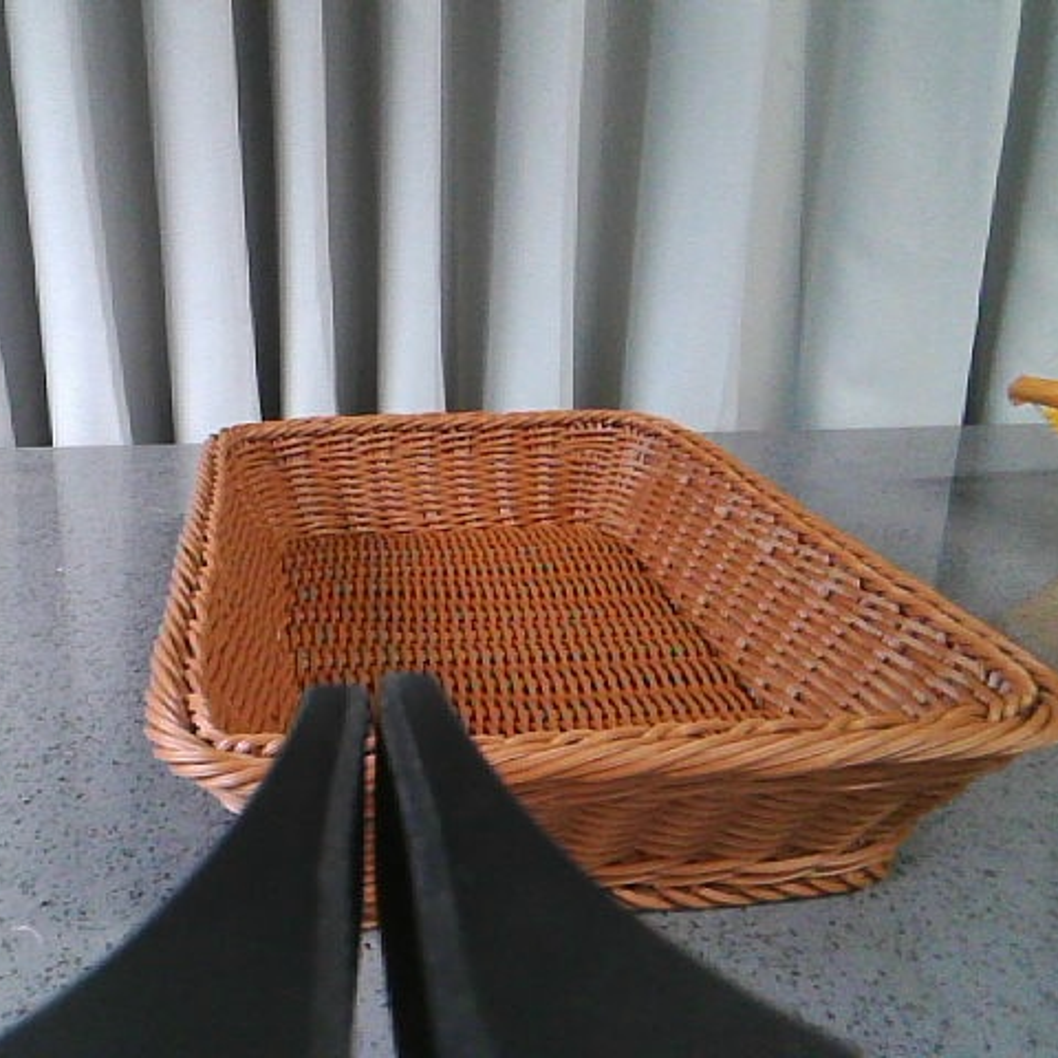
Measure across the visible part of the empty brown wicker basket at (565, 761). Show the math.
Physical size ≈ 25.9 cm
Edges: (180, 550), (1024, 753)
Apparent size = √((1024 - 180)² + (753 - 550)²) = 868 px
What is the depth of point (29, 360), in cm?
76.2
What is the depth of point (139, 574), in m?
0.528
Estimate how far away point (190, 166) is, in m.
0.698
